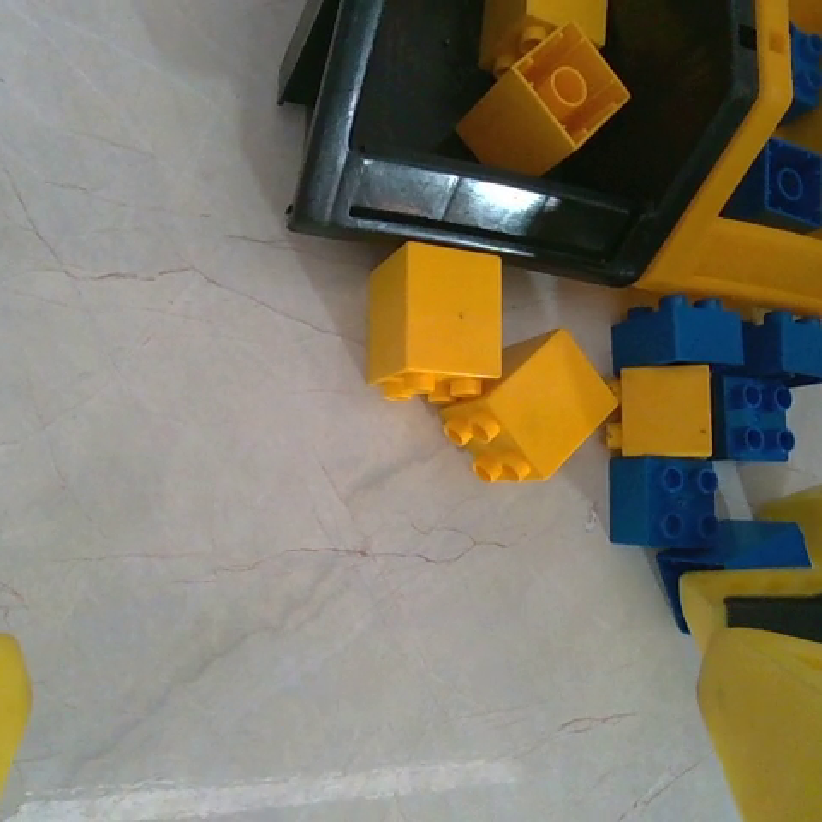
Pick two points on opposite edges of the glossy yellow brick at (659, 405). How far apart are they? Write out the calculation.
True size ≈ 3.0 cm
Edge pixels: (659, 369), (659, 454)
Size in pixels = 454 - 369 = 85 px
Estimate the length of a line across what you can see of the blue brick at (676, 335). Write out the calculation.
True size ≈ 2.4 cm
Edge pixels: (674, 295), (678, 363)
Size in pixels = √((678 - 674)² + (363 - 295)²) = 68 px
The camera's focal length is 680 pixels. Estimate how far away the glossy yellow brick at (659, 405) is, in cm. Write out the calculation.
Depth = focal length × true size / size in pixels = 680 × 3.0 / 85 = 24.0 cm
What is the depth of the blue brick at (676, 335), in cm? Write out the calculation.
Depth = focal length × true size / size in pixels = 680 × 2.4 / 68 = 24.0 cm
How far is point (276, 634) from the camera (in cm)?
20.1
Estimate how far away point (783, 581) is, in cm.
19.8
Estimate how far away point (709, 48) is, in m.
0.192
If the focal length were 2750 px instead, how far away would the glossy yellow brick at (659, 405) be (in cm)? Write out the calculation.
Depth = focal length × true size / size in pixels = 2750 × 3.0 / 85 = 97.1 cm
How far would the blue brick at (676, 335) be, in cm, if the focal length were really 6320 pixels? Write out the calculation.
Depth = focal length × true size / size in pixels = 6320 × 2.4 / 68 = 223.1 cm
